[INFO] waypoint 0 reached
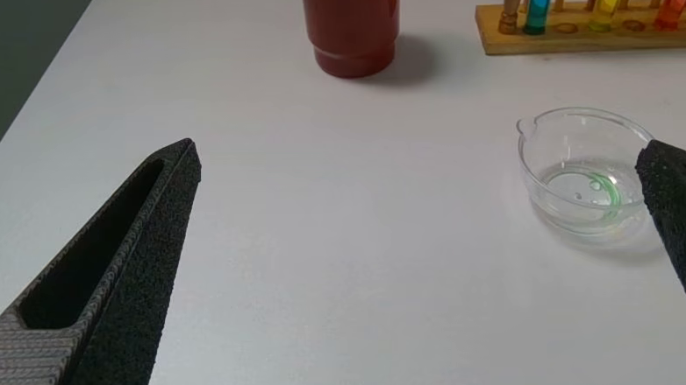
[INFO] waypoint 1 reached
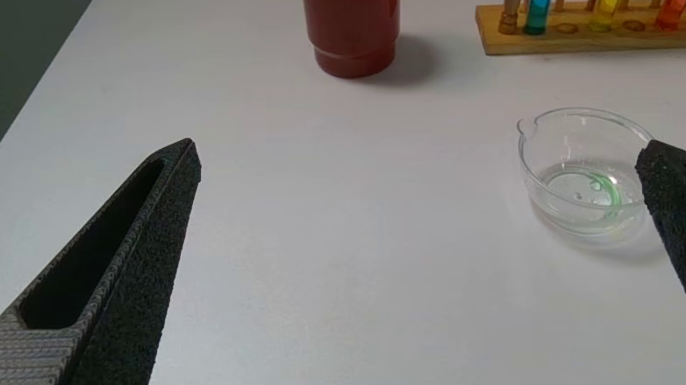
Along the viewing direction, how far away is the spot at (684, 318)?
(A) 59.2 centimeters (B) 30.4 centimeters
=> B
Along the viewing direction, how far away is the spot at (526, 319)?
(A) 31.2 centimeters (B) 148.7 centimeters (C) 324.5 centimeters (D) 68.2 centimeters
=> A
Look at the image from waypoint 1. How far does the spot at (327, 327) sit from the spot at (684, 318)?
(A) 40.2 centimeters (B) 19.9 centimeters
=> B
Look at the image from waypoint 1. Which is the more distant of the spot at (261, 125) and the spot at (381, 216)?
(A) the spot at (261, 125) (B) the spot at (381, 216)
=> A
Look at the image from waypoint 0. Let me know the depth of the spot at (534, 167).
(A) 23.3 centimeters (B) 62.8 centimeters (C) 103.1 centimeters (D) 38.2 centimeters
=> D
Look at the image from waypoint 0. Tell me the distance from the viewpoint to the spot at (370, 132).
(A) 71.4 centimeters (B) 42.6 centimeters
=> B
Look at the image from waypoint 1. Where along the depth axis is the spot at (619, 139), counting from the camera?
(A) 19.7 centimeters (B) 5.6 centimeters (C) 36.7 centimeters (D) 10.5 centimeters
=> C
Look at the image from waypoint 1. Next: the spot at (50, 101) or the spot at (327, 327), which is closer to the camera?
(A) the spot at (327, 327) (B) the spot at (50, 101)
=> A
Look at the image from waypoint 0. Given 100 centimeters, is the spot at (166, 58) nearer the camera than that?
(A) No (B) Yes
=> B
